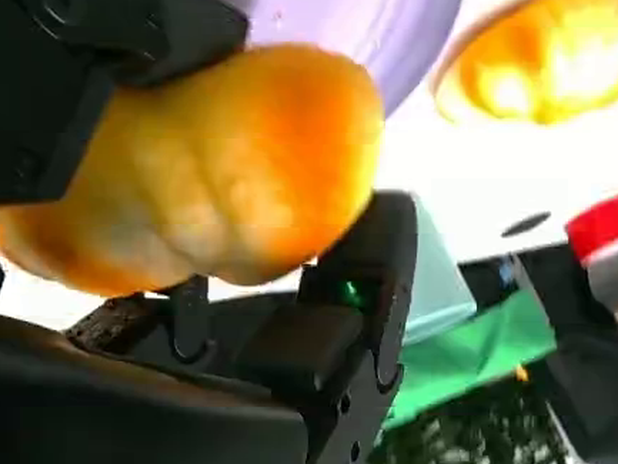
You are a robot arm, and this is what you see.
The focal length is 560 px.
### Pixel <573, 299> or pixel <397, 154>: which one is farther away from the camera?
pixel <573, 299>

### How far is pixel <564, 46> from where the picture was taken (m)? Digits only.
0.243

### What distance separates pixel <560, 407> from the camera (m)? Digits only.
1.357

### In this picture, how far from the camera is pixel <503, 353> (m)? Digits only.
1.003

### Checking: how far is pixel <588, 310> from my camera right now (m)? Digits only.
1.445

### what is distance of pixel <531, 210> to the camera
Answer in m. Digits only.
0.544

